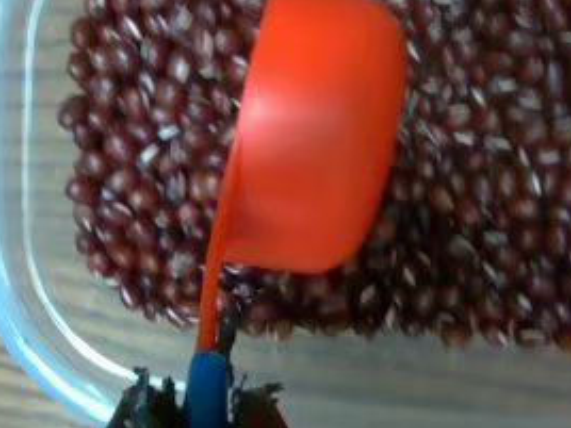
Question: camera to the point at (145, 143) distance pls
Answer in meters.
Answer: About 0.156 meters

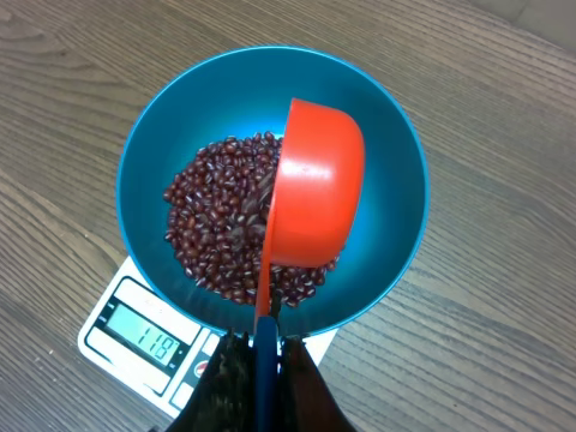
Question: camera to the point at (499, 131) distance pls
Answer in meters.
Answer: About 0.338 meters

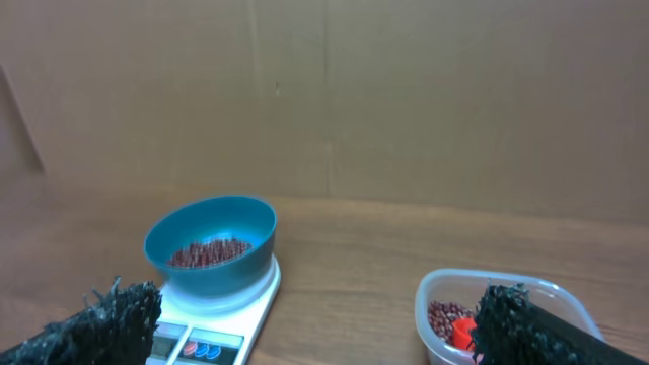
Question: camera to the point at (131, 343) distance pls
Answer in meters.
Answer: About 0.081 meters

